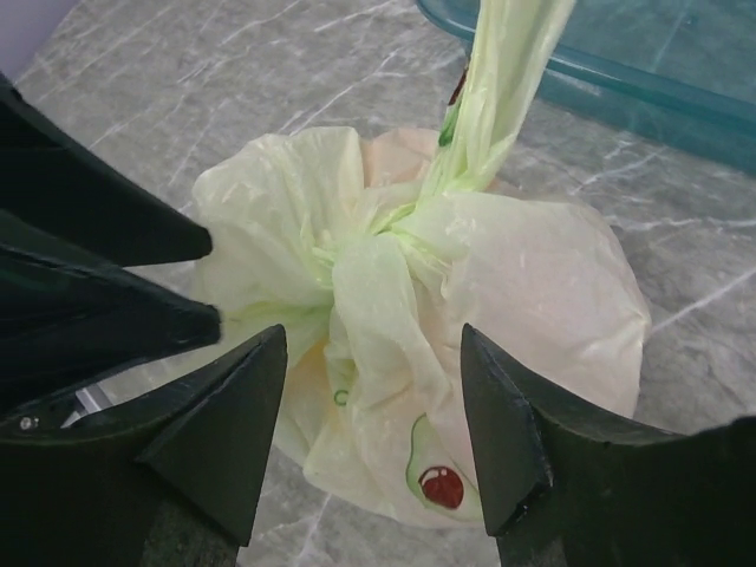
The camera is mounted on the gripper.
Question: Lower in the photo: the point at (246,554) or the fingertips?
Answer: In the photo, the point at (246,554) appears lower than the fingertips.

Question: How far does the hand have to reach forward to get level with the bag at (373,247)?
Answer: The forward distance from the fingertips along the approach axis to the bag at (373,247) is 2.2 in.

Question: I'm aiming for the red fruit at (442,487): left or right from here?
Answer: Relative to the gripper, the red fruit at (442,487) is on the right.

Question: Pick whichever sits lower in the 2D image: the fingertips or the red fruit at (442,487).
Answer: In the 2D image, the red fruit at (442,487) appears lower than the fingertips.

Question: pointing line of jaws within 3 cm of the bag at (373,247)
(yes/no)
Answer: yes

